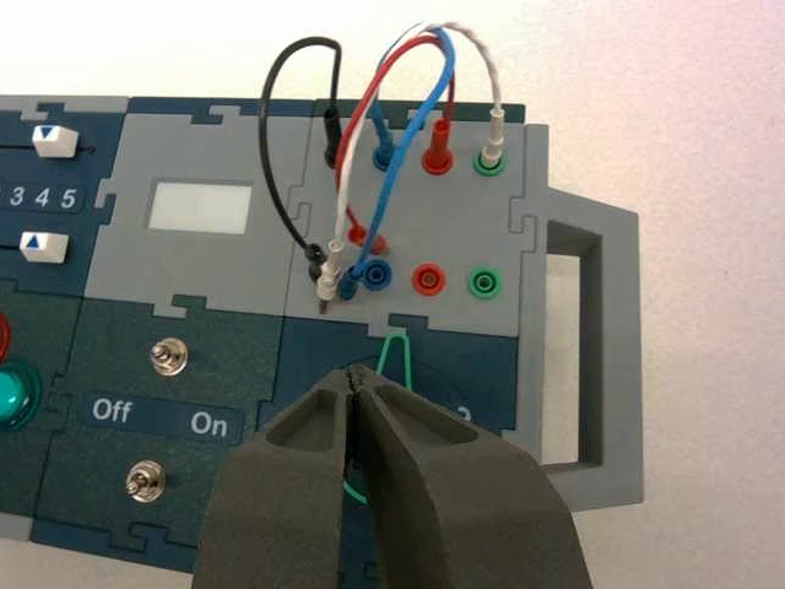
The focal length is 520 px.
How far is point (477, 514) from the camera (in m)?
0.071
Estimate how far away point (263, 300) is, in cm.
23.6
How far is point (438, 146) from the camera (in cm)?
22.0
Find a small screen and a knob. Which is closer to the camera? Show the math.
Small screen: pixel (200, 206), depth ~ 25.4 cm
Knob: pixel (395, 352), depth ~ 22.0 cm
Compare the depths: 22.0 < 25.4
Closer: knob
